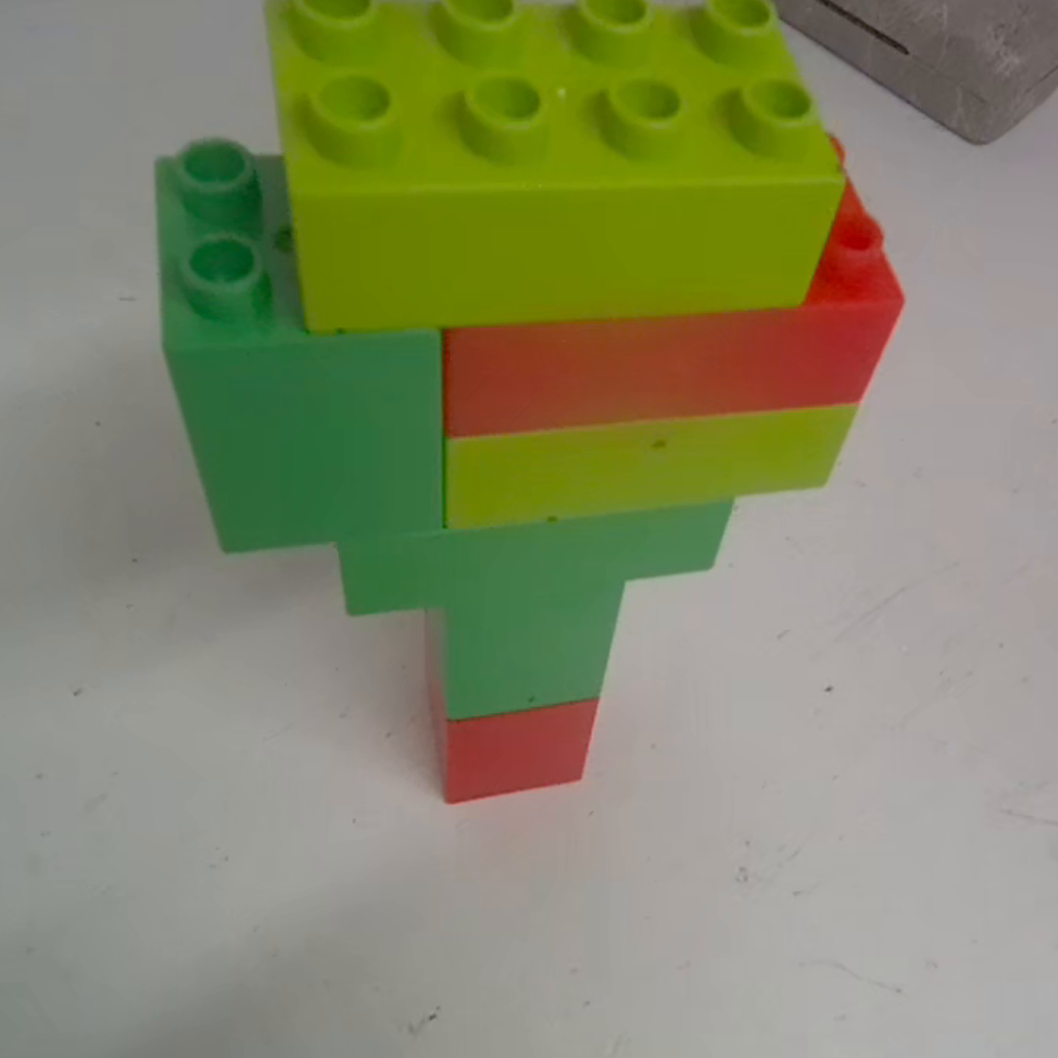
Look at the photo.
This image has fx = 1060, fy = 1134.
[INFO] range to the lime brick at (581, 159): 11.7 cm
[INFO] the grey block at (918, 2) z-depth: 39.0 cm
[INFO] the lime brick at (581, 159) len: 5.9 cm
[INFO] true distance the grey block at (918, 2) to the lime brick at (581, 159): 34.0 cm
